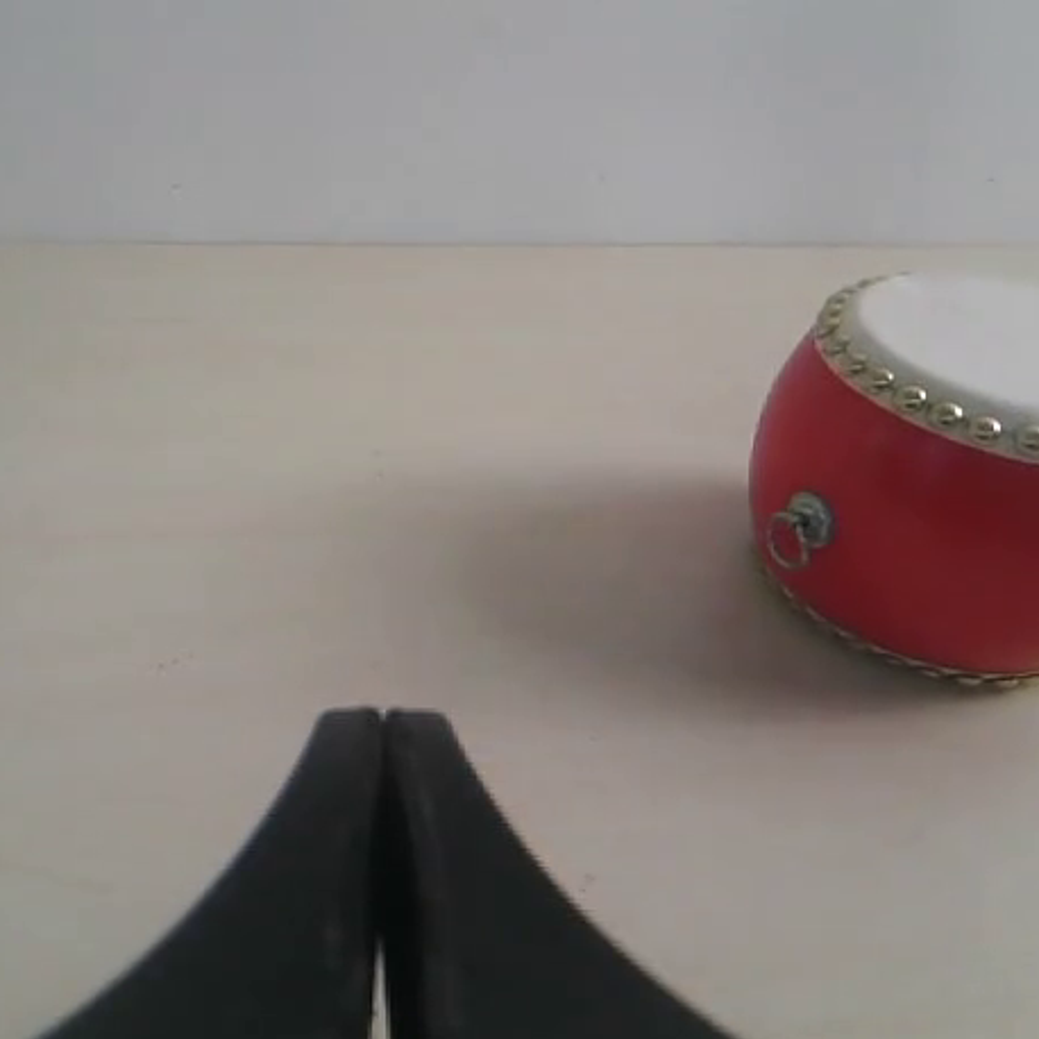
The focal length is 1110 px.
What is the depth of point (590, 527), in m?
0.44
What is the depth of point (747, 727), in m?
0.35
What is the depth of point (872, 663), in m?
0.38
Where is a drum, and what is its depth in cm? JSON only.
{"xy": [933, 491], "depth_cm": 32.6}
